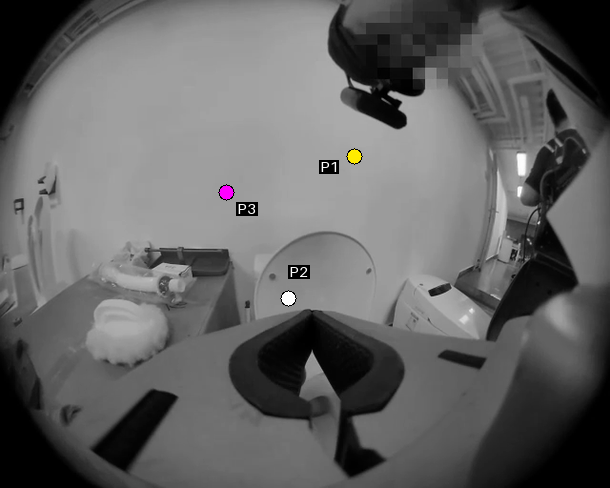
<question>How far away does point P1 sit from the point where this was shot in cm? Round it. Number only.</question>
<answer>52</answer>
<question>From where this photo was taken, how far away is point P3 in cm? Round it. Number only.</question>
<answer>44</answer>
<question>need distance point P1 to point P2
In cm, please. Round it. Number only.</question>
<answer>58</answer>
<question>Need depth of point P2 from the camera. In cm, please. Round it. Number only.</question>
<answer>35</answer>
